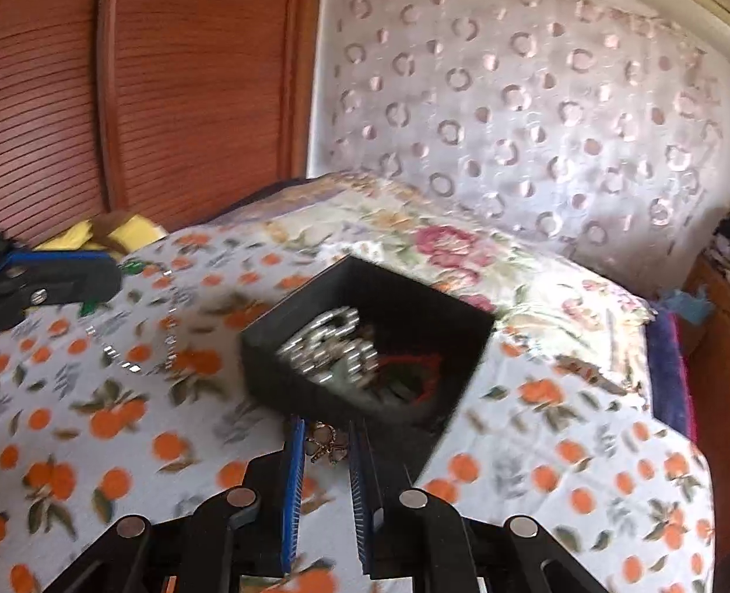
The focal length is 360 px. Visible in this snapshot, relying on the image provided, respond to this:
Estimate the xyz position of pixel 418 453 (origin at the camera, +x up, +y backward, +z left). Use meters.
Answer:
(-0.075, -0.160, -0.027)

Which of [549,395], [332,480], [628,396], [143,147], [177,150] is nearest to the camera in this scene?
[332,480]

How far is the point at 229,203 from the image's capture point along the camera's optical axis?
3.708 feet

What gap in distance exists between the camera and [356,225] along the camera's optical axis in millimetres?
1104

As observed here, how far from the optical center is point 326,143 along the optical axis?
2.21m

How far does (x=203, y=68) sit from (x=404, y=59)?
1350 millimetres

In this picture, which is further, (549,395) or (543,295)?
(543,295)

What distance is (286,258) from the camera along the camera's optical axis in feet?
1.26

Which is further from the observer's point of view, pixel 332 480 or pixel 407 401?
pixel 407 401

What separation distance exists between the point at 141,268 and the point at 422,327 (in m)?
0.30

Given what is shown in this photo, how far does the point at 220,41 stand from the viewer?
31.42 inches

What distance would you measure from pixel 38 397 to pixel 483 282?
970 mm

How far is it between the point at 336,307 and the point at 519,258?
3.271 feet

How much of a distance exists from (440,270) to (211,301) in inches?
30.12

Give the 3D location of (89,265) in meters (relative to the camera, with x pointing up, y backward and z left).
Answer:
(0.016, -0.112, 0.108)

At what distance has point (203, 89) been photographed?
83.7 cm

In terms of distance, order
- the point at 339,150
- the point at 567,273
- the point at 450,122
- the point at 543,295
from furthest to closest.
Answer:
the point at 339,150
the point at 450,122
the point at 567,273
the point at 543,295

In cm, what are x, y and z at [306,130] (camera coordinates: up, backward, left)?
(109.3, -215.8, 35.3)

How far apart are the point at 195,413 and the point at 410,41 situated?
2151 mm

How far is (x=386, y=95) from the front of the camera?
1894 millimetres

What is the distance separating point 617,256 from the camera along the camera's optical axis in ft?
5.47

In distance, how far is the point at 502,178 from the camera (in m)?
1.83

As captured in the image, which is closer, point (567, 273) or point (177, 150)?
point (177, 150)
